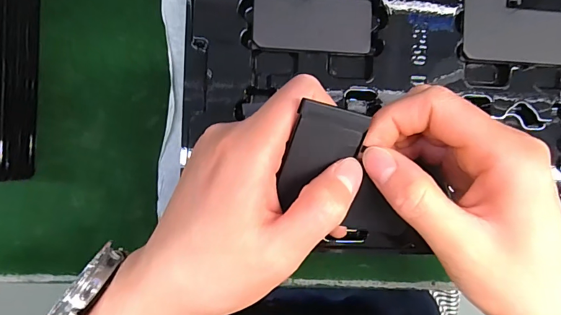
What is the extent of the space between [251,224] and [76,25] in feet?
0.793

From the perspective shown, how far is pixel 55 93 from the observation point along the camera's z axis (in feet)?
1.009

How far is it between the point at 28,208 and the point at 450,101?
312 millimetres

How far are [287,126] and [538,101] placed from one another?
185 millimetres

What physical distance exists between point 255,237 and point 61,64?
23.8 centimetres

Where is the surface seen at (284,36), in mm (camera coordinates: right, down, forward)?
(4, -78, 251)

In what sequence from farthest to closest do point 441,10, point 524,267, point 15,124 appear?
point 15,124, point 441,10, point 524,267

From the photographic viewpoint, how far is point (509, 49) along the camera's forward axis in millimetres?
250

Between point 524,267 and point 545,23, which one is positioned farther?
point 545,23

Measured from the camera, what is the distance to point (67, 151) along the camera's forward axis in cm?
31.0

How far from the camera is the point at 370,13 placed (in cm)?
24.9

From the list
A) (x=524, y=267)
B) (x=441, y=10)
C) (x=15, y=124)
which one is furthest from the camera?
(x=15, y=124)

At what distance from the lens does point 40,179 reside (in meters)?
0.312

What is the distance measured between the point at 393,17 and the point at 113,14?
212 millimetres

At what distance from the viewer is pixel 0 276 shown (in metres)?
0.311

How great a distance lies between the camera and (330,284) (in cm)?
30.9

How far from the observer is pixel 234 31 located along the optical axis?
244 mm

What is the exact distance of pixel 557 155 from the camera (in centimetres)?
25.9

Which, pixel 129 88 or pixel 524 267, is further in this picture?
pixel 129 88

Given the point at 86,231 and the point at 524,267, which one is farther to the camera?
the point at 86,231

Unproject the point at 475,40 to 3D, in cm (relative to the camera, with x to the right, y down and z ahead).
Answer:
(12.9, -7.8, 24.8)

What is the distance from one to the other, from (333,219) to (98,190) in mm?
222

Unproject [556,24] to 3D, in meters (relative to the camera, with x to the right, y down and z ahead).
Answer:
(0.187, -0.090, 0.250)
